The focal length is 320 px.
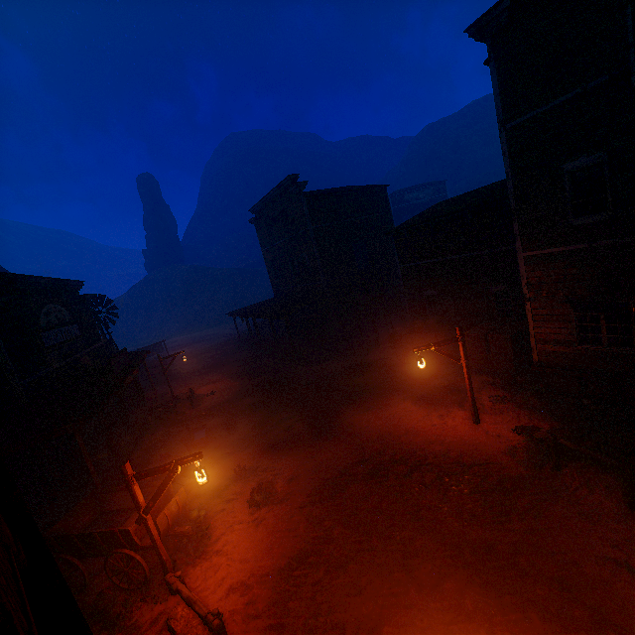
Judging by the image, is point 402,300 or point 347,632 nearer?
point 347,632

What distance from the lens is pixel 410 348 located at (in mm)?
17500

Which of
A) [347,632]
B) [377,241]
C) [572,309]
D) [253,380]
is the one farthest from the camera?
[377,241]

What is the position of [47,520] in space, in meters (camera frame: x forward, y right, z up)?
(9.71, -8.27, -6.21)

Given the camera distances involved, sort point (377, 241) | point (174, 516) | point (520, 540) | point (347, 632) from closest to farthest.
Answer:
point (347, 632) < point (520, 540) < point (174, 516) < point (377, 241)

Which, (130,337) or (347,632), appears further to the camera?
(130,337)

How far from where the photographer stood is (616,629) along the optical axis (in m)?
4.84

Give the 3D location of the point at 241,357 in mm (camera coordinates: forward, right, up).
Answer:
(28625, -6843, -3623)

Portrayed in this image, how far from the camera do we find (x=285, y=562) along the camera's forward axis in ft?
24.3

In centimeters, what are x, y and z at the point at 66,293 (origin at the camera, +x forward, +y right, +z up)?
(1708, -1348, 131)

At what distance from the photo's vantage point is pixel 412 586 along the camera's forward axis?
6.16 meters

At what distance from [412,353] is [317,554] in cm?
1276

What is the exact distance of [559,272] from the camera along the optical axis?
9.85m

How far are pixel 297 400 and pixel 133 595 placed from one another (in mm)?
9666

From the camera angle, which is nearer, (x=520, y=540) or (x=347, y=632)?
(x=347, y=632)

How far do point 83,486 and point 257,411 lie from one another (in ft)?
24.0

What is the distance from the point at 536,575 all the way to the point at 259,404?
43.7ft

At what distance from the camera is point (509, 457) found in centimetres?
877

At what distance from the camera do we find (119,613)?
7.18 metres

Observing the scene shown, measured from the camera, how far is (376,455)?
1034 centimetres

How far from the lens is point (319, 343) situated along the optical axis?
76.6 ft

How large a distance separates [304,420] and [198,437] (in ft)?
17.0

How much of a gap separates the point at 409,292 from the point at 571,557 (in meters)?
14.7
